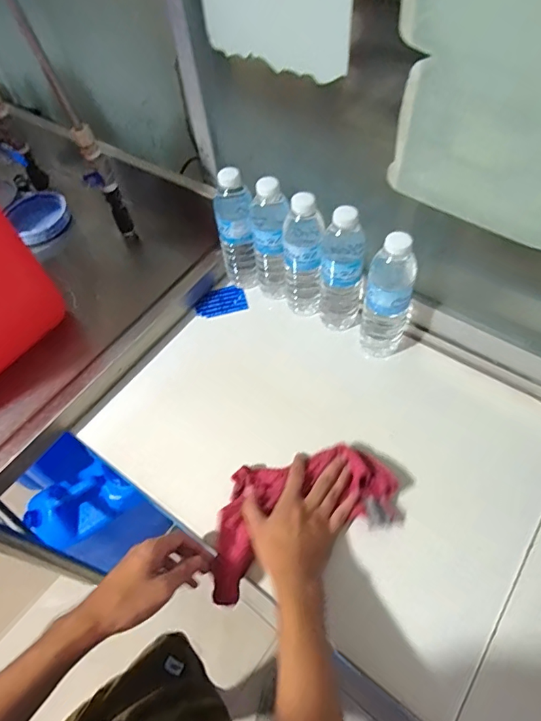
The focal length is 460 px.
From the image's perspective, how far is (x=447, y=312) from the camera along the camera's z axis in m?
0.65

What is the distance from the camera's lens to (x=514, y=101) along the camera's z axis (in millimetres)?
431

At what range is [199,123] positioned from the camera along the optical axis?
68.3 centimetres

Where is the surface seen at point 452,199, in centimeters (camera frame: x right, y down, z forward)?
(20.8, -18.3, 52.4)

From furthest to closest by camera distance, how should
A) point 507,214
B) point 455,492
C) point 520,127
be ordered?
point 455,492
point 507,214
point 520,127

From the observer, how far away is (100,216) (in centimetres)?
86.2

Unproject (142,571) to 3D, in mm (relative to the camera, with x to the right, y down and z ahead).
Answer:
(-125, 207, 450)

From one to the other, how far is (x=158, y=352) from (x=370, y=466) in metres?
0.37

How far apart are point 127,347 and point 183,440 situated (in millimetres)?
163

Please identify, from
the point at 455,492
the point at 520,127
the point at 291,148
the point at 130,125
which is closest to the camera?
the point at 520,127

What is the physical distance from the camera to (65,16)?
888 millimetres

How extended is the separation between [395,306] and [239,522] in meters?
0.34

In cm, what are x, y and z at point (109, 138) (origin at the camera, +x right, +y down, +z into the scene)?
(-31.5, -43.4, 90.0)

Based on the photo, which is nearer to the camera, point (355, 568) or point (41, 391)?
point (355, 568)

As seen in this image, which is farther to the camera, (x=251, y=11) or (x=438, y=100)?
(x=251, y=11)

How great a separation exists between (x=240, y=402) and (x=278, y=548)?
0.836ft

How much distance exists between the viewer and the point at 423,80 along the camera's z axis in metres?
0.45

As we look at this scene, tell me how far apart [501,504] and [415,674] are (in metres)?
0.22

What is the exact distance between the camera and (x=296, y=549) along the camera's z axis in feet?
1.63

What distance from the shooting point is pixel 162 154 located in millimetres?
863

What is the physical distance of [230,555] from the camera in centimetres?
53.4

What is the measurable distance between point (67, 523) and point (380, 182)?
3.122 feet

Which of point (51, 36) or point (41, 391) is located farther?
point (51, 36)
